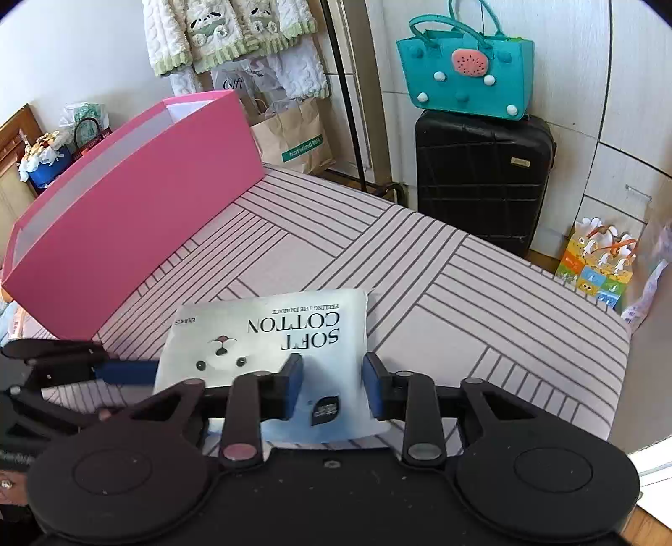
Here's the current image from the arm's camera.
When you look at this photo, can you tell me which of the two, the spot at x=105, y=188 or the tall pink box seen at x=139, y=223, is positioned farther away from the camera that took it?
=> The tall pink box seen at x=139, y=223
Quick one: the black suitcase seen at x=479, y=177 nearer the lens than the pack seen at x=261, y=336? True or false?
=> False
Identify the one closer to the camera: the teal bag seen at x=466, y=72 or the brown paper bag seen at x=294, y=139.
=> The teal bag
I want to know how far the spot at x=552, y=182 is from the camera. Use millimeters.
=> 740 millimeters
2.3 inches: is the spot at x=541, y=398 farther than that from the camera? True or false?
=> True
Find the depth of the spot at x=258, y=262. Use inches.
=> 9.8 inches
